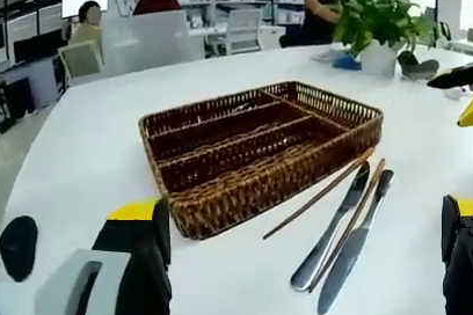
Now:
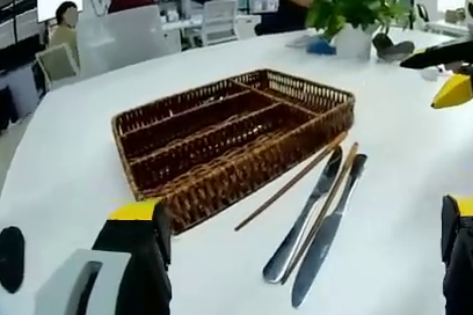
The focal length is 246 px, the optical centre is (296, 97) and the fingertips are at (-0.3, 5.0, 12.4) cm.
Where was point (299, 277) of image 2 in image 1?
[326, 287]
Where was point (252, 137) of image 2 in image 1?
[281, 147]
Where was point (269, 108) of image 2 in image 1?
[300, 120]
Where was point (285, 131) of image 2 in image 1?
[315, 144]
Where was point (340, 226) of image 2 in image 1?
[366, 240]
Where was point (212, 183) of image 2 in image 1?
[245, 191]
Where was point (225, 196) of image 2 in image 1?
[255, 204]
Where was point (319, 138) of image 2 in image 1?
[348, 152]
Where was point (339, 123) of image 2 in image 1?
[367, 139]
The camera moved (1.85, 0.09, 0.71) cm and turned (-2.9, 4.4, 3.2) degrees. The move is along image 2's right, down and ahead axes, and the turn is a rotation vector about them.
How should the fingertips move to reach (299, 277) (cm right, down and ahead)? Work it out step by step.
In image 1: (326, 287)
Lens distortion: too large to triangulate
Estimated depth ≈ 16.7 cm
Right of the camera ≈ 0.2 cm
Down from the camera ≈ 15.2 cm
Offset = (right, down, depth) − fingertips = (0.2, 15.2, 16.7) − (-0.3, 5.0, 12.4) = (0.5, 10.2, 4.3) cm
Between the fingers? no
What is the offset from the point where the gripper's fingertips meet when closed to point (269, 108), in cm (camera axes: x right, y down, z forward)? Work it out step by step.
In image 1: (300, 120)
Lens distortion: small
Without the rotation = (300, 120) rotated by (2.9, -4.4, -3.2) degrees = (282, 108)
Disparity in x = 282 − 269 = 13 px
Pixels from centre = 282 − 296 = -14 px
Depth = (focal length × move right − pixels from centre × move ahead) ÷ disparity = (246 × 1.85 − (-14) × 0.71) ÷ 13 = (455.1 − (-9.94)) ÷ 13 = 465.04 ÷ 13 = 35.8 cm
Right of the camera = (x − centre x) × depth ÷ focal length = (269 − 296) × 35.8 ÷ 246 = -3.9 cm
Down from the camera = (y − centre y) × depth ÷ focal length = (108 − 97) × 35.8 ÷ 246 = 1.6 cm
Offset = (right, down, depth) − fingertips = (-3.9, 1.6, 35.8) − (-0.3, 5.0, 12.4) = (-3.6, -3.4, 23.4) cm
Between the fingers? no
